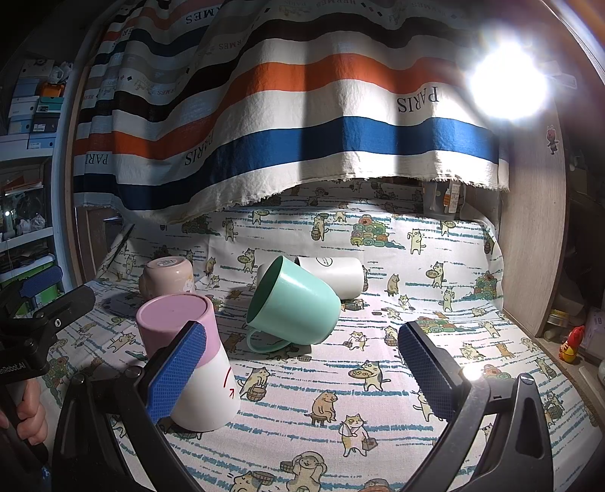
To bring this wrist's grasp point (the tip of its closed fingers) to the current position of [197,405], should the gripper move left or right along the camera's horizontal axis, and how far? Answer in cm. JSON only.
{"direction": "left", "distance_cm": 8.3}

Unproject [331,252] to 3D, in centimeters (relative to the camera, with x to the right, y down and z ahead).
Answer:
(5.8, -0.6, 45.6)

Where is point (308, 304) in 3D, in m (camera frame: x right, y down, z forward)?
(0.006, 0.050, 0.238)

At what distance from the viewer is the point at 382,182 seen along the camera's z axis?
560mm

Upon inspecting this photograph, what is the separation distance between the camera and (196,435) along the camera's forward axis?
0.456 ft

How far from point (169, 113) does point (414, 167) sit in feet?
1.985

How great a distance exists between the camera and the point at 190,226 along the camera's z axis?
0.506 metres

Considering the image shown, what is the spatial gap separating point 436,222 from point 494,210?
0.537 ft

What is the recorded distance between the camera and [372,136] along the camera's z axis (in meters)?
0.360

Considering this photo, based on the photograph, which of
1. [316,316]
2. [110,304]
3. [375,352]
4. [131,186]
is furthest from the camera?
[131,186]

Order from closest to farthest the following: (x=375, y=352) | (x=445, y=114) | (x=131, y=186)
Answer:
(x=375, y=352) < (x=445, y=114) < (x=131, y=186)

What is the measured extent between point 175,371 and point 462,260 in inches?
19.93

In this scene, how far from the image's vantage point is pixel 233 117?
0.342 metres

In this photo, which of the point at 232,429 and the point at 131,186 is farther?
the point at 131,186

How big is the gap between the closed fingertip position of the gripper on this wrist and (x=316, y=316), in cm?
11.5

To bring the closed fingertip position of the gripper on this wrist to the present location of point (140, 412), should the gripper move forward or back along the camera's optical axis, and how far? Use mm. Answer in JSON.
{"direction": "back", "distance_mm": 85}

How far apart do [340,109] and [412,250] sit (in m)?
0.296

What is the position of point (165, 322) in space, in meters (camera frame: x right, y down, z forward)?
(-0.094, 0.046, 0.136)

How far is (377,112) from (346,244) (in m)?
0.266

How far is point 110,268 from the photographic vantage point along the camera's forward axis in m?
0.493

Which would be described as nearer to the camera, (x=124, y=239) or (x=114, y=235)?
(x=124, y=239)

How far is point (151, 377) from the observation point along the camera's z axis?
0.199 ft

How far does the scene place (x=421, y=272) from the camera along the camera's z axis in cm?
41.8

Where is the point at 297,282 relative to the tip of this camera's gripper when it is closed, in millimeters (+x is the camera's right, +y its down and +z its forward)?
(-6, -8, 111)

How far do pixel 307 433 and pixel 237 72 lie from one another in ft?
1.829

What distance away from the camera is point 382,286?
437 millimetres

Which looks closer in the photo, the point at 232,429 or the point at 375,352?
the point at 232,429
